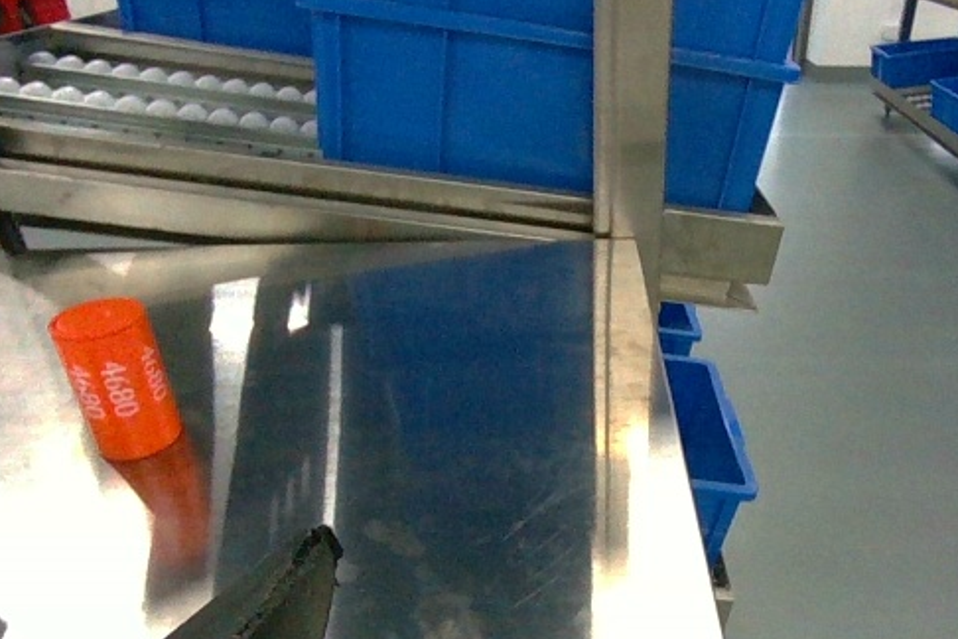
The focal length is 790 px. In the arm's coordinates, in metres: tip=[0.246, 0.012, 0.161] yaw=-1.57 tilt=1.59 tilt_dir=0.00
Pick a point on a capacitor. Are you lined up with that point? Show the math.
Capacitor: at (117, 381)
Going straight down, the gripper lands: below the image
Gap right in the image ~ -0.268 m
Gap up in the image ~ 0.294 m
Image right, in the arm's axes = (cos(yaw), sin(yaw)) = (cos(-1.57), sin(-1.57)) = (0.001, -1.000)
Image up, in the arm's axes = (-sin(yaw), cos(yaw)) = (1.000, 0.001)
Move = gap right * image right + gap up * image up = -0.268 * (0.001, -1.000) + 0.294 * (1.000, 0.001) = (0.294, 0.268) m
Target = tip + move = (0.246, 0.012) + (0.294, 0.268) = (0.540, 0.280) m
Distance to move = sqrt(0.294**2 + 0.268**2) = 0.398 m
Lined up (within 0.02 m)? 0.398 >= 0.02, so no
